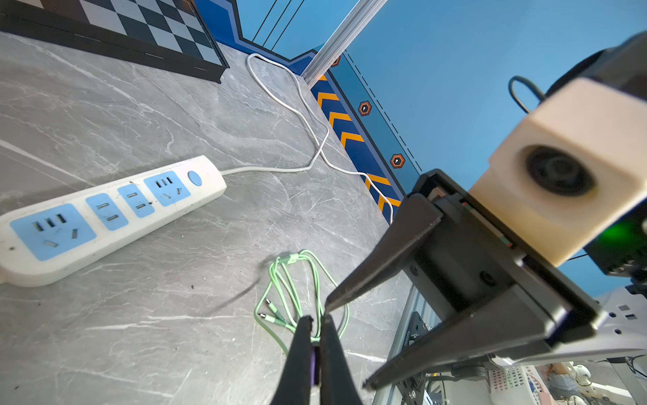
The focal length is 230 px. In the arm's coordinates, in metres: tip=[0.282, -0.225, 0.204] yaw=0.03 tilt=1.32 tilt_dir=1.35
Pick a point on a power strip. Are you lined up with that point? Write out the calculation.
Power strip: at (59, 234)
Going straight down, the gripper lands at: (164, 379)
Error right in the image ≈ -0.116 m
Error up in the image ≈ 0.072 m
Image right, in the arm's axes = (cos(yaw), sin(yaw)) = (cos(0.03), sin(0.03)) = (1.000, 0.030)
Image up, in the arm's axes = (-sin(yaw), cos(yaw)) = (-0.030, 1.000)
Move = error right * image right + error up * image up = -0.116 * (1.000, 0.030) + 0.072 * (-0.030, 1.000) = (-0.118, 0.069) m
Target = tip + move = (0.282, -0.225) + (-0.118, 0.069) = (0.164, -0.156) m
Length of the move = sqrt((-0.118)^2 + 0.069^2) = 0.137 m
Lined up (within 0.02 m)? 0.137 >= 0.02, so no
